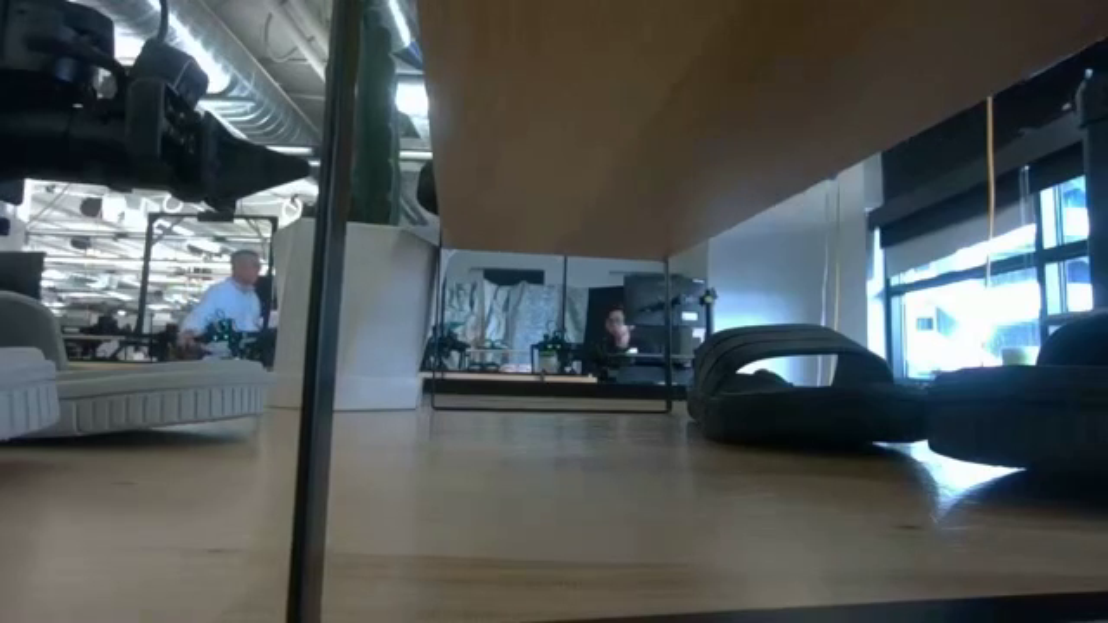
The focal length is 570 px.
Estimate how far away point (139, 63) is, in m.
0.423
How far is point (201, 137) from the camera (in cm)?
42.1
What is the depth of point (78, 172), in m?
0.419
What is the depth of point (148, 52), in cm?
42.4
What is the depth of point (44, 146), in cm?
40.4
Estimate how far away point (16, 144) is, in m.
0.400
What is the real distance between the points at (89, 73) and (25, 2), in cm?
5.5
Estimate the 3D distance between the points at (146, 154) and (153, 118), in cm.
2.4
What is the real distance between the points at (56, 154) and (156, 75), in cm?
11.8
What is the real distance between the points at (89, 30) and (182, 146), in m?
0.124
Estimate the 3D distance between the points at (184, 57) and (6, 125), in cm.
12.5
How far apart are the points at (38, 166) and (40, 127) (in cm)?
3.0
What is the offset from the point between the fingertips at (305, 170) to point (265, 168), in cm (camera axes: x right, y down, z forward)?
-2.4, 0.3, -1.9
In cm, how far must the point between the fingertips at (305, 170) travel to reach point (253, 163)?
3.9
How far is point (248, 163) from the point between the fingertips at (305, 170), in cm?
4.2
